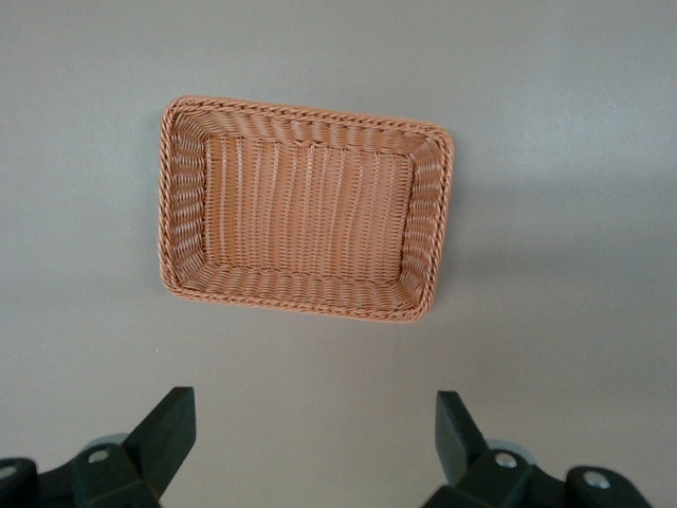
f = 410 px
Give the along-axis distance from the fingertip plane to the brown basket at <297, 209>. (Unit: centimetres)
Estimated 39.8cm.
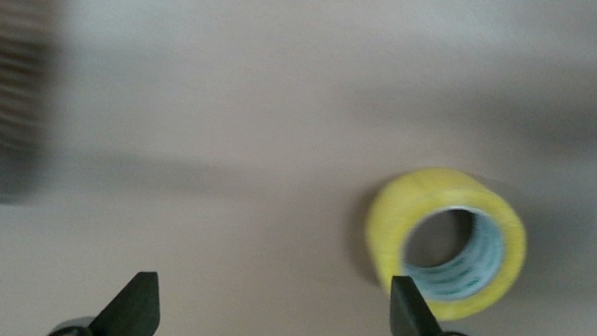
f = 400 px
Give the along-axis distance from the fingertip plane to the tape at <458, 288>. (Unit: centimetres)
Estimated 14.3cm.
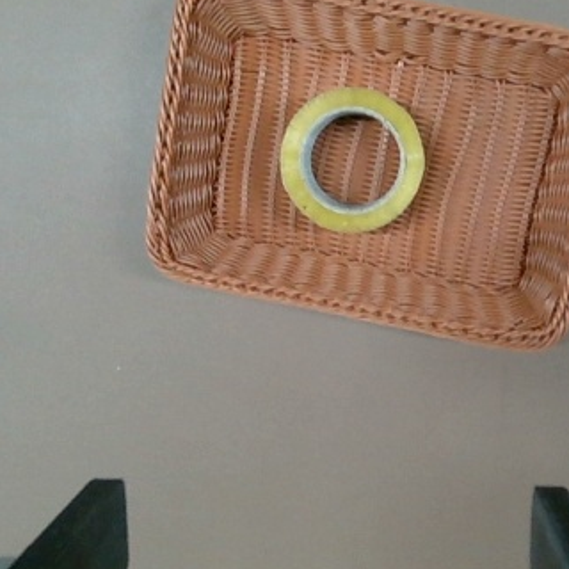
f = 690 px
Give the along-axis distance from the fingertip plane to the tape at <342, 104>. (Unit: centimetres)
Estimated 39.3cm.
